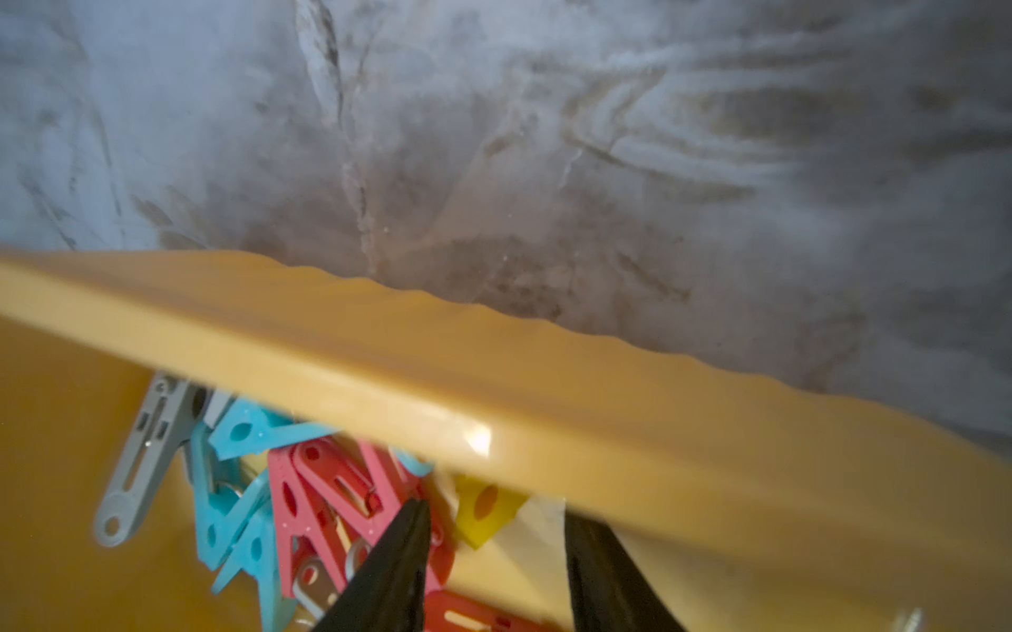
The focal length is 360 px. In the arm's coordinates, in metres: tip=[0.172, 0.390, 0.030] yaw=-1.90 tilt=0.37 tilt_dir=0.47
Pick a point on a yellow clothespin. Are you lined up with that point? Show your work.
Yellow clothespin: pixel (485, 510)
Where the gripper would land: (501, 516)
Gap right in the image ≈ -0.004 m
Gap up in the image ≈ 0.004 m
Image right, in the arm's axes = (cos(yaw), sin(yaw)) = (cos(-1.90), sin(-1.90)) = (-0.323, -0.946)
Image up, in the arm's axes = (-sin(yaw), cos(yaw)) = (0.946, -0.323)
Move = gap right · image right + gap up · image up = -0.004 · (-0.323, -0.946) + 0.004 · (0.946, -0.323) = (0.005, 0.002) m
Target = tip + move = (0.172, 0.390) + (0.005, 0.002) = (0.177, 0.392) m
Length of the move = √(0.005² + 0.002²) = 0.005 m
Lined up (within 0.02 m)? 0.005 < 0.02, so yes
